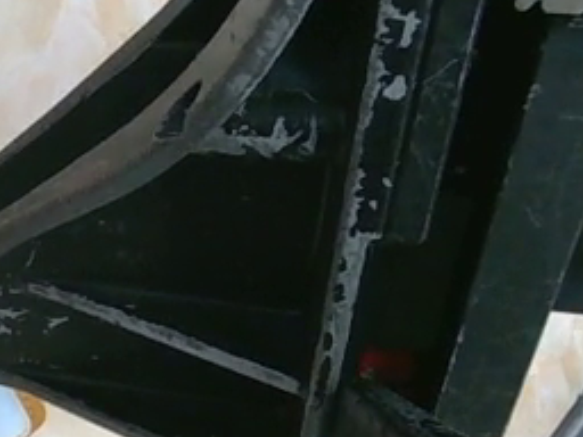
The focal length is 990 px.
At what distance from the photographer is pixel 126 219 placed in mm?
148

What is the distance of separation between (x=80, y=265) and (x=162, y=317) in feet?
0.051

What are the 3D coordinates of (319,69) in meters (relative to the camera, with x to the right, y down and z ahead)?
(0.003, -0.018, 0.126)

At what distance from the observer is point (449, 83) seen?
118 mm

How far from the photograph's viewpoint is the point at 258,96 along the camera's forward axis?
126 millimetres

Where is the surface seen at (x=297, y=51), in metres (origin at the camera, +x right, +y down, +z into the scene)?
(0.000, -0.020, 0.125)

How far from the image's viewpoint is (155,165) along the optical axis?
131 mm

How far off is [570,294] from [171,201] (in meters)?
0.056

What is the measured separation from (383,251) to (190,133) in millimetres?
32

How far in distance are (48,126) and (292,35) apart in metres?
0.067

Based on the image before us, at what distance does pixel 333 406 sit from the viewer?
0.483 feet

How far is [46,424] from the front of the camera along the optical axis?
0.824 ft

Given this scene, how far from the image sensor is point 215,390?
0.528ft

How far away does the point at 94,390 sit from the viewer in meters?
0.165

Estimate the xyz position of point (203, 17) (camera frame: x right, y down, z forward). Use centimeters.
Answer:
(-1.5, -3.3, 16.6)

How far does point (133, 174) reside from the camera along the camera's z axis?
134mm
